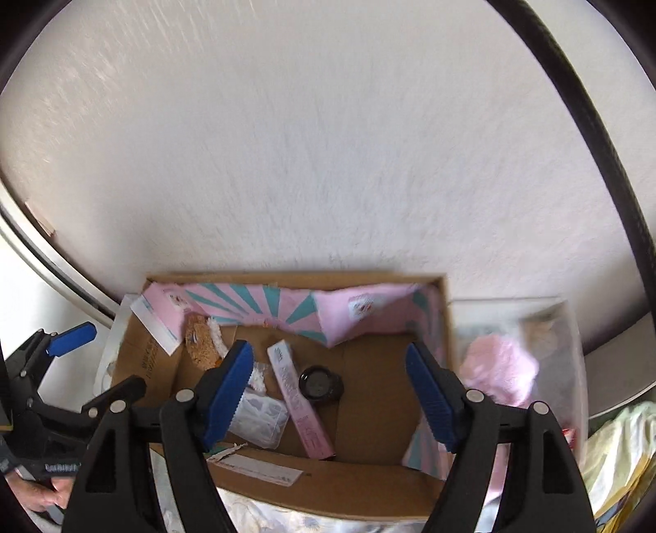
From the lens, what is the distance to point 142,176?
0.390 feet

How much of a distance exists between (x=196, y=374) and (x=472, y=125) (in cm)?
34.8

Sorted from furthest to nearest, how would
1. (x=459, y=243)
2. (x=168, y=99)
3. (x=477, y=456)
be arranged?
(x=459, y=243), (x=168, y=99), (x=477, y=456)

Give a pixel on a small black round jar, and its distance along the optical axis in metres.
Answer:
[320,386], 0.218 metres

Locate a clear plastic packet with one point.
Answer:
(260, 416)

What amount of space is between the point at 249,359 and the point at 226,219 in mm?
99

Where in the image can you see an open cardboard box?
[369,488]

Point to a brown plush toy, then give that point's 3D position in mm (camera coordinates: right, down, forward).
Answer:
[199,342], at (-146, 74, 255)

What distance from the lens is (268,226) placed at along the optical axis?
165 millimetres

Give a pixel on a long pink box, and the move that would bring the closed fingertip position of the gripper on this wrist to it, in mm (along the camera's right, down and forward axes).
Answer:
(299, 404), offset (-27, 84, 89)

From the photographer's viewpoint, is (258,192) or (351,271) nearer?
(258,192)

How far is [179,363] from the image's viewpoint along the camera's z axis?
10.73 inches

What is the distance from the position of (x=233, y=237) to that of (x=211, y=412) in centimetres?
13.2

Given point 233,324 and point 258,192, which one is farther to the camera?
point 233,324

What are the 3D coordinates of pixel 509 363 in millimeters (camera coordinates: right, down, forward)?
(156, 74, 167)

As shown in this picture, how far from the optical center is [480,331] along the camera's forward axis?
216mm

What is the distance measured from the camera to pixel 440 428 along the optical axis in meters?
0.065

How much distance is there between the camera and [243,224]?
6.38 inches

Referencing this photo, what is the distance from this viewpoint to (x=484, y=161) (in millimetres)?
124

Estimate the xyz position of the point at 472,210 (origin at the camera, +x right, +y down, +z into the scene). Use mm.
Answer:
(105, -49, 157)

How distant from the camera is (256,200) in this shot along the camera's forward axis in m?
0.147

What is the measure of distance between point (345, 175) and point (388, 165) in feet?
0.084

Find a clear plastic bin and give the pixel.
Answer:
[574,328]
